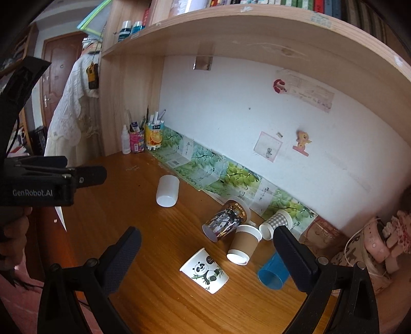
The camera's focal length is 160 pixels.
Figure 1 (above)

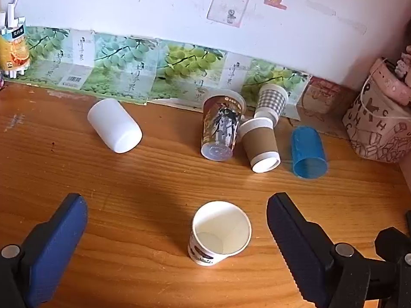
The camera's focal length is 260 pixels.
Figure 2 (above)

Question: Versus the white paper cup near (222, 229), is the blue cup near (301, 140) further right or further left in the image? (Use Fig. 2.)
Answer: Right

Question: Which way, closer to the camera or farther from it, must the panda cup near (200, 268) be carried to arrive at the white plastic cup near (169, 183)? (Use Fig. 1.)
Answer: Farther

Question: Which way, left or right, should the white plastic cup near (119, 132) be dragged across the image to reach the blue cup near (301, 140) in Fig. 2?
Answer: Right

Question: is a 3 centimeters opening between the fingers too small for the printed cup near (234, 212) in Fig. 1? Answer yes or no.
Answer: Yes

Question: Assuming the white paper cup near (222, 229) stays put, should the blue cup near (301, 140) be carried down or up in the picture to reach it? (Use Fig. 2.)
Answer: Down

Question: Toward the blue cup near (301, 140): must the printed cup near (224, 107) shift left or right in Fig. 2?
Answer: Right

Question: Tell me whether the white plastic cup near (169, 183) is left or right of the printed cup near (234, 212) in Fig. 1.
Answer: Left

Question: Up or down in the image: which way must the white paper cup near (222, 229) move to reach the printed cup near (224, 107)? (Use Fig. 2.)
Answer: Up

